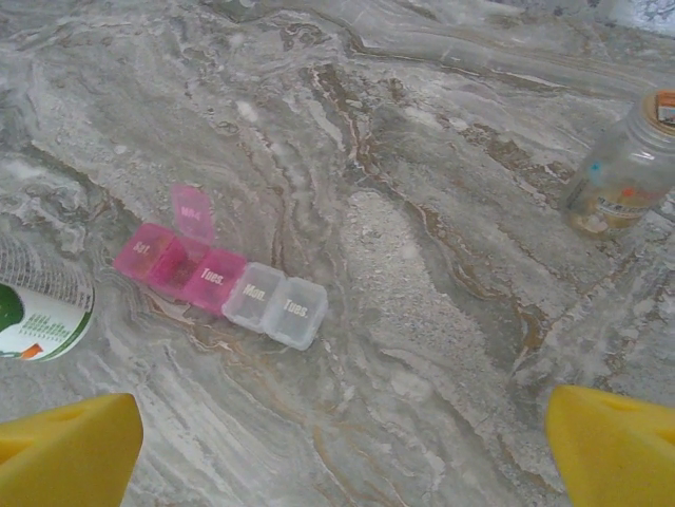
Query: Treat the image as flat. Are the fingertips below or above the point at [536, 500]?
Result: above
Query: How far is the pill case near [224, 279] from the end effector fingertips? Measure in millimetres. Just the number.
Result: 185
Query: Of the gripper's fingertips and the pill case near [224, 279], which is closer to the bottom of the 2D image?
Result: the gripper's fingertips
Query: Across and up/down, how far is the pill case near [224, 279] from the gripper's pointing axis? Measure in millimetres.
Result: left by 73, then down by 54
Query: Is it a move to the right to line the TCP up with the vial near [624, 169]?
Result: yes
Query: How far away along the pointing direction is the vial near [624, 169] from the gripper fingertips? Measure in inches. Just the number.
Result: 6.6
